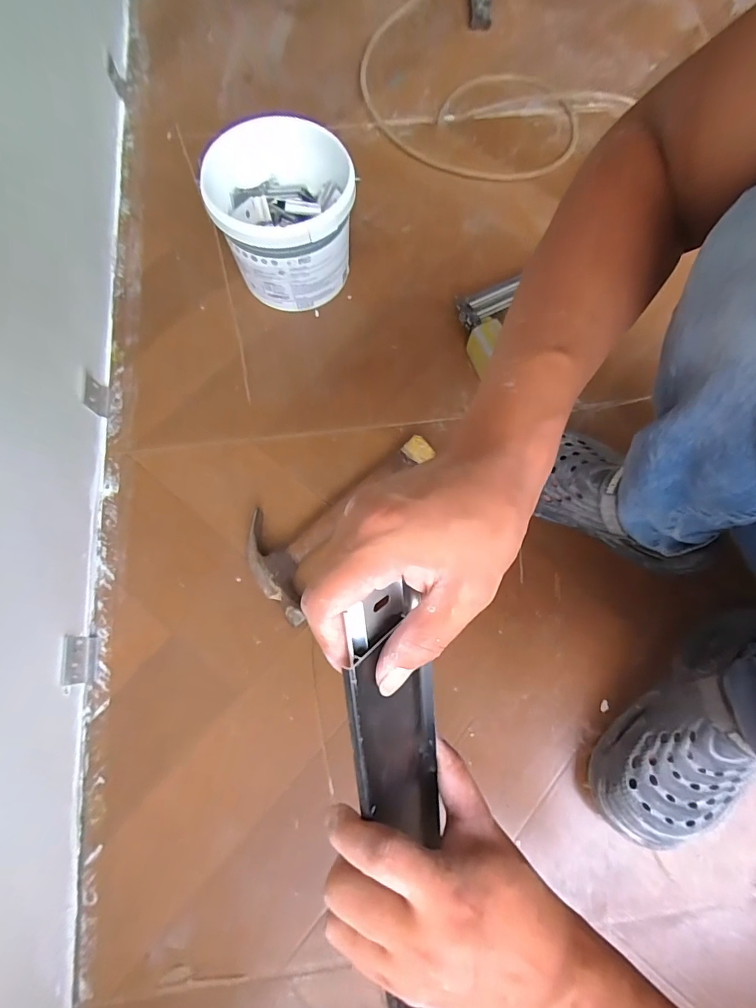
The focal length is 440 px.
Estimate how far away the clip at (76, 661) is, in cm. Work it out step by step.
Edges: (80, 635), (77, 686)
True size ≈ 6.0 cm
Size in the image = √((80 - 77)² + (686 - 635)²) = 51 px
Distance = focal length · true size / size in the image = 440 · 6.0 / 51 = 51.8 cm
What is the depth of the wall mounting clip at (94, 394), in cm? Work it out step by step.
Edges: (84, 369), (106, 418)
True size ≈ 7.5 cm
Size in the image = √((106 - 84)² + (418 - 369)²) = 54 px
Distance = focal length · true size / size in the image = 440 · 7.5 / 54 = 61.1 cm
